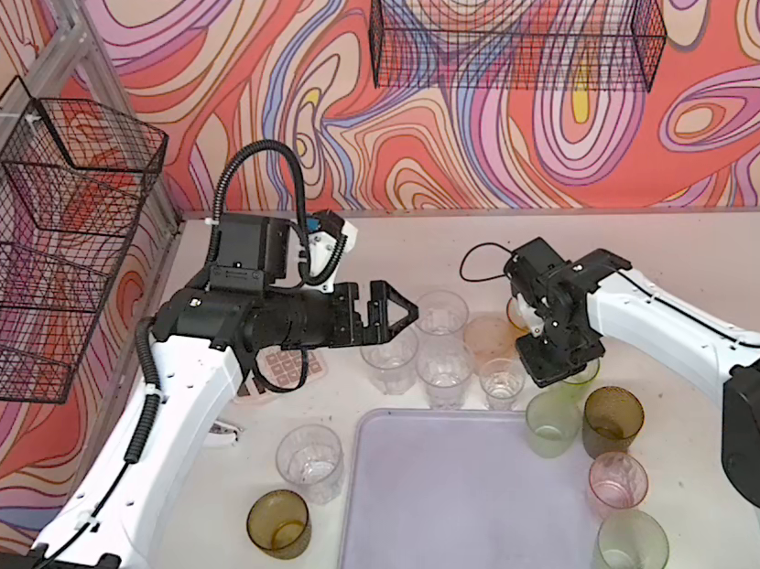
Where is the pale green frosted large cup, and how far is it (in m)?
(631, 548), 0.837 m
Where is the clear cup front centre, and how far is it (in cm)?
(444, 365), 100.5 cm
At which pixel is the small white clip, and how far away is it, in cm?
(224, 435), 93.6 cm
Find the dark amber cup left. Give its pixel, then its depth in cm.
(279, 523), 85.7 cm
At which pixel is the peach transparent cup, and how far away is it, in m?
(486, 337), 1.006 m
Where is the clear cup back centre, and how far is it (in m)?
(441, 314), 1.048 m
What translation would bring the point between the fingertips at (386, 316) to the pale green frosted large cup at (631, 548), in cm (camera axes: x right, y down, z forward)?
29.9, 29.3, 5.2
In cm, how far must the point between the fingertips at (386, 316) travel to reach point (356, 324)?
10.1
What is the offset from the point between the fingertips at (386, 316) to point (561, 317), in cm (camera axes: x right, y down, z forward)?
19.4, -0.2, -7.3
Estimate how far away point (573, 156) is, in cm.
119.0
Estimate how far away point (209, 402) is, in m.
0.52
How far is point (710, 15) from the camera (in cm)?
99.4
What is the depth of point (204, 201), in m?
1.25
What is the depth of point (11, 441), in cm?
84.0
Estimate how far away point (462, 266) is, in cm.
82.0
